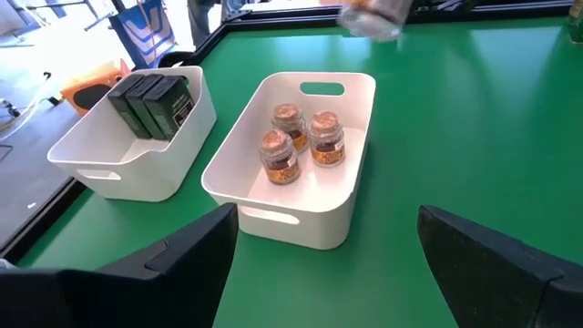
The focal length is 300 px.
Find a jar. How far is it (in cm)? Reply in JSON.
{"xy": [278, 151], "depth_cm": 31.9}
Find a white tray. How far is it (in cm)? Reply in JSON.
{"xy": [296, 213], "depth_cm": 24.1}
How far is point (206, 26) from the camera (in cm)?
269.8
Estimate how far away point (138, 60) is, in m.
2.992
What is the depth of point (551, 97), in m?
0.377
